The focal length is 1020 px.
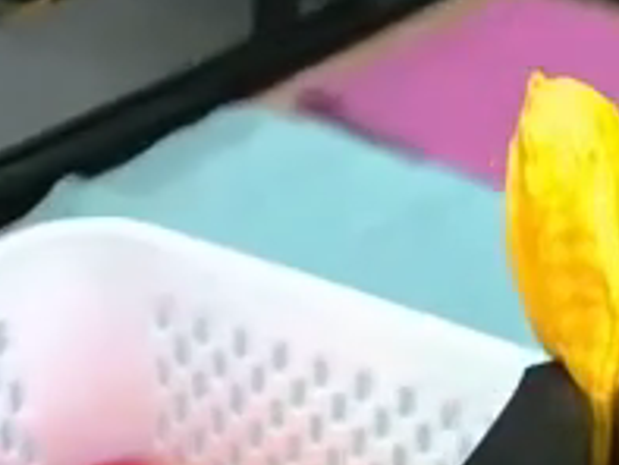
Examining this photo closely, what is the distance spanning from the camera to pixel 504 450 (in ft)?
0.265

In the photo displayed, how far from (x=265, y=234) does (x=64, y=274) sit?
0.529 feet

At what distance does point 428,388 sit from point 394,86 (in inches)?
12.96

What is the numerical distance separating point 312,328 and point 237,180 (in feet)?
0.713

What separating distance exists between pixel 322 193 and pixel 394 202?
3.1 centimetres

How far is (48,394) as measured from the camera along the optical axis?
0.269m

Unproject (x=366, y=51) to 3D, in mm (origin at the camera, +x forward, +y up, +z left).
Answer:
(576, 101, -34)

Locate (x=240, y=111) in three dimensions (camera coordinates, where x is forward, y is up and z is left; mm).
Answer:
(506, 58, 31)

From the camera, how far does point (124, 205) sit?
428 mm

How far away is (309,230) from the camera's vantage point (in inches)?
16.43

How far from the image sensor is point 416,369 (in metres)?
0.229

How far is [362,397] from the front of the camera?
241 millimetres

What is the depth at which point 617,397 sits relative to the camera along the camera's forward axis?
91 mm

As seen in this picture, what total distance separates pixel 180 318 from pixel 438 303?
0.460 ft

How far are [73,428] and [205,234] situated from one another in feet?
0.484

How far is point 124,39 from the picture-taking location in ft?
9.144

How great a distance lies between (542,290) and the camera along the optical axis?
100mm

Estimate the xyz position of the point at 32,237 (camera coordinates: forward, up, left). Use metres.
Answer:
(0.253, -0.001, 0.063)
